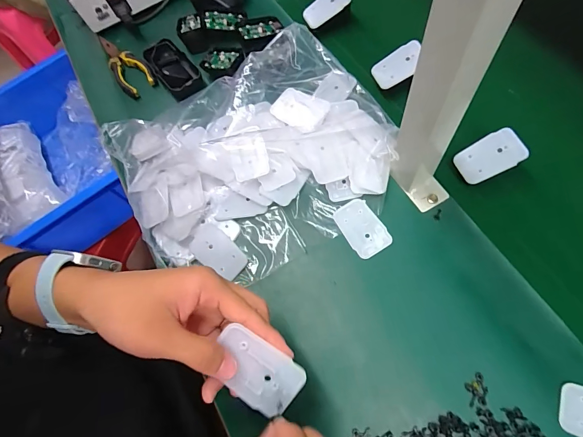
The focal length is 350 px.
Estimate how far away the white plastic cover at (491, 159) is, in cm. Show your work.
Edges: (460, 175), (520, 139)
Physical size across the view ≈ 8.0 cm
Size in the image = √((520 − 460)² + (175 − 139)²) = 70 px
Distance = focal length × physical size / size in the image = 350 × 8.0 / 70 = 40.0 cm
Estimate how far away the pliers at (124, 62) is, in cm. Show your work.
Edges: (98, 38), (140, 95)
Physical size across the view ≈ 11.2 cm
Size in the image = √((140 − 98)² + (95 − 38)²) = 71 px
Distance = focal length × physical size / size in the image = 350 × 11.2 / 71 = 55.2 cm
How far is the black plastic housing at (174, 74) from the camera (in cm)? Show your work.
Edges: (155, 44), (193, 94)
Physical size across the view ≈ 9.3 cm
Size in the image = √((193 − 155)² + (94 − 44)²) = 63 px
Distance = focal length × physical size / size in the image = 350 × 9.3 / 63 = 51.7 cm
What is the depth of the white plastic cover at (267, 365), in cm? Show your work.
Edges: (217, 337), (299, 392)
Physical size across the view ≈ 7.1 cm
Size in the image = √((299 − 217)² + (392 − 337)²) = 99 px
Distance = focal length × physical size / size in the image = 350 × 7.1 / 99 = 25.1 cm
